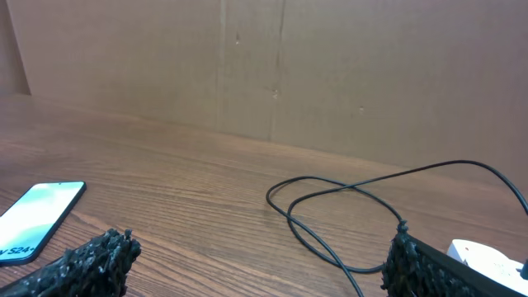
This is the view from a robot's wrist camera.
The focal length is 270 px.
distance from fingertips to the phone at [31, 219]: 40 centimeters
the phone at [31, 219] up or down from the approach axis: down
